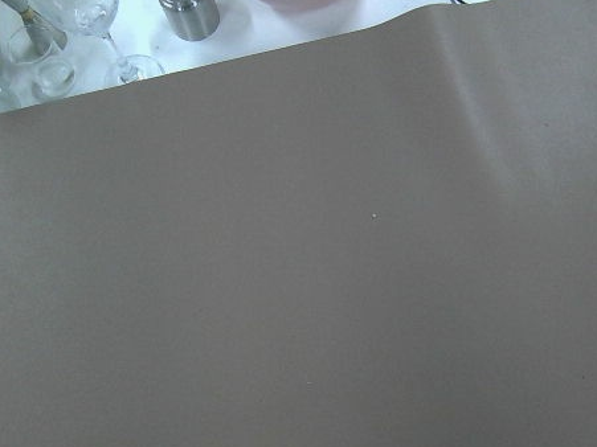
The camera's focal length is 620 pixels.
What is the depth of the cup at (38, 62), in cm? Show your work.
Real size ≈ 5.2 cm
Endpoints: (22, 75), (60, 48)
Size in pixels = √((60 - 22)² + (75 - 48)²) = 47 px
Distance = focal length × real size / size in pixels = 620 × 5.2 / 47 = 68.6 cm
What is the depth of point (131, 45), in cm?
69.5
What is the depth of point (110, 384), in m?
0.50
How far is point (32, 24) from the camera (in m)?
0.68
